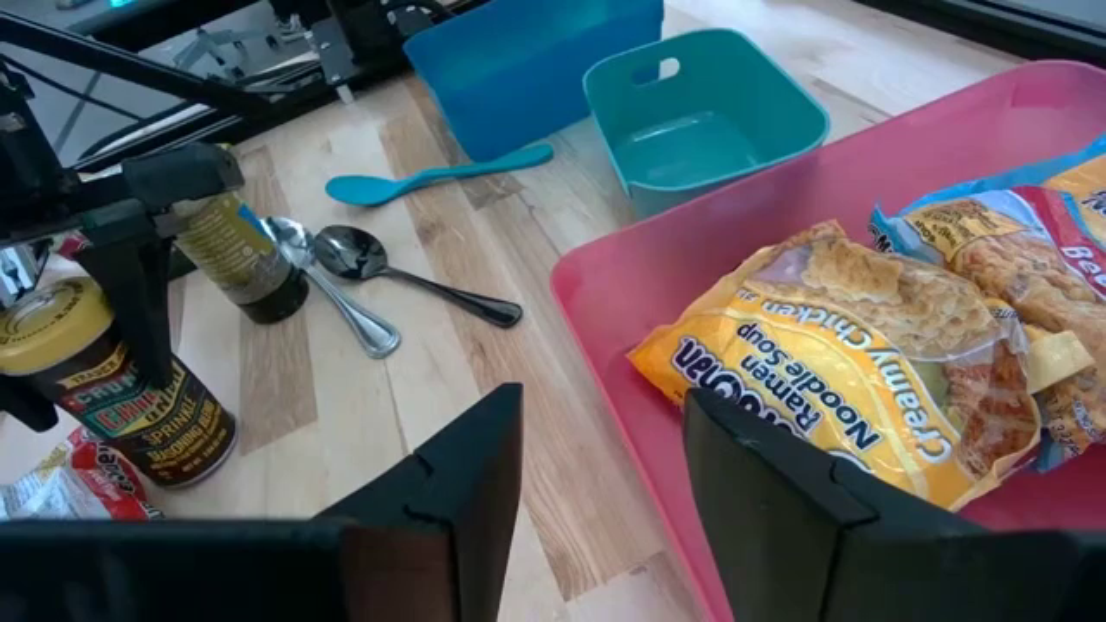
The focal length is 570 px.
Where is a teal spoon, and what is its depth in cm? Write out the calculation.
Position in the image: (367, 190)
Edge pixels: (331, 195), (546, 161)
Apparent span = √((546 - 331)² + (195 - 161)²) = 218 px
Real span ≈ 17.0 cm
Depth = focal length × real span / apparent span = 570 × 17.0 / 218 = 44.4 cm
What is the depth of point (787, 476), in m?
0.07
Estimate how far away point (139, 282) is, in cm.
24.8
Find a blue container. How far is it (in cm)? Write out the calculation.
Position in the image: (704, 123)
Edge pixels: (606, 146), (785, 73)
Apparent span = √((785 - 606)² + (146 - 73)²) = 193 px
Real span ≈ 12.5 cm
Depth = focal length × real span / apparent span = 570 × 12.5 / 193 = 36.9 cm
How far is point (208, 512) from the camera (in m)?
0.29
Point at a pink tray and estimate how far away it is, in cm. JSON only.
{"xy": [1023, 118], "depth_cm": 26.6}
